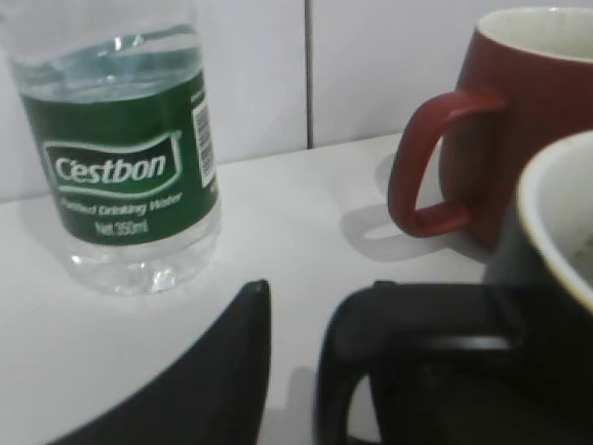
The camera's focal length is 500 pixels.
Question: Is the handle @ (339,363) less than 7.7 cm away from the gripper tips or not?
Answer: Yes.

